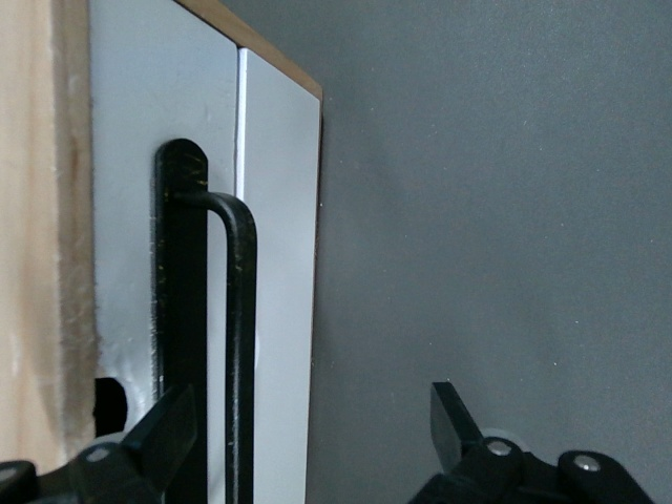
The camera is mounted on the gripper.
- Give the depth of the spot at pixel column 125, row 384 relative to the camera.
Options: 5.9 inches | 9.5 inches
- 5.9 inches
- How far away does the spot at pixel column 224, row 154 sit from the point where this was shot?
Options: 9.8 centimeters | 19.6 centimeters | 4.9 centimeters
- 19.6 centimeters
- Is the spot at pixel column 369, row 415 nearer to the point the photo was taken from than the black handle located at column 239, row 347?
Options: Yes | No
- No
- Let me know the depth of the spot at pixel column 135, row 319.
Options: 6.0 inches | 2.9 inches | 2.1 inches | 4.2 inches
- 6.0 inches
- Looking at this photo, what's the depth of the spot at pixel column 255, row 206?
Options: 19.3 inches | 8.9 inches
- 8.9 inches
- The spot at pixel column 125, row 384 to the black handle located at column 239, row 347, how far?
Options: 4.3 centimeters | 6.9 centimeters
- 4.3 centimeters
